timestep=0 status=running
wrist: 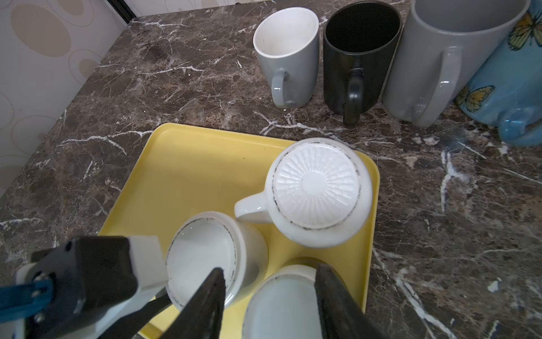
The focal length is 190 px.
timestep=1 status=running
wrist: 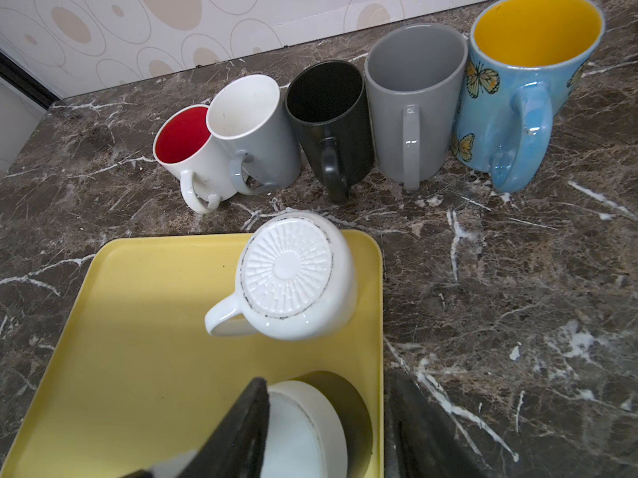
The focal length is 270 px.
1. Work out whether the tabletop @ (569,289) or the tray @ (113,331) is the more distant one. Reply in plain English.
That would be the tray.
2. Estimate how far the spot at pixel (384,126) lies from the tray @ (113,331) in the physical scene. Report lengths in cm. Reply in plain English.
That's roughly 37.3 cm.
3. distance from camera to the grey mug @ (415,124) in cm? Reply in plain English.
About 20.3 cm.
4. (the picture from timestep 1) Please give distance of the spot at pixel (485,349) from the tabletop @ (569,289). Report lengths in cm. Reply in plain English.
About 8.6 cm.
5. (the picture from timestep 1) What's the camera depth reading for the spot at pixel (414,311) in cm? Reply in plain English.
24.5 cm.
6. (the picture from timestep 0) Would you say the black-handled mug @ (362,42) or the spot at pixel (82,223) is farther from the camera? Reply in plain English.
Looks like the spot at pixel (82,223).
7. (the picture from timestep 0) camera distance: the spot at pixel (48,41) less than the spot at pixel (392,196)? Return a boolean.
False
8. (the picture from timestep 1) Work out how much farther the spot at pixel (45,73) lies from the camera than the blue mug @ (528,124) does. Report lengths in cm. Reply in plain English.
The spot at pixel (45,73) is farther by 44.4 cm.
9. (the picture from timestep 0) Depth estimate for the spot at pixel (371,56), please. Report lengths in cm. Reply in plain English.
About 19.4 cm from the camera.
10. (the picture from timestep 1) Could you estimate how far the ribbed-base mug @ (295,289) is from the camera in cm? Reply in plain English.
Its depth is about 18.9 cm.
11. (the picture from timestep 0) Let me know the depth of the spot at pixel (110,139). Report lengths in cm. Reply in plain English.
40.4 cm, roughly.
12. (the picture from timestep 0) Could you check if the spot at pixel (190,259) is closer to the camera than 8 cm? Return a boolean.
False
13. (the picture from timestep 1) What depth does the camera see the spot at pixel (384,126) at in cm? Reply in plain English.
About 24.0 cm from the camera.
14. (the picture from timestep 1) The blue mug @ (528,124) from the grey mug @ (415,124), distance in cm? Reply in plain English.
7.5 cm
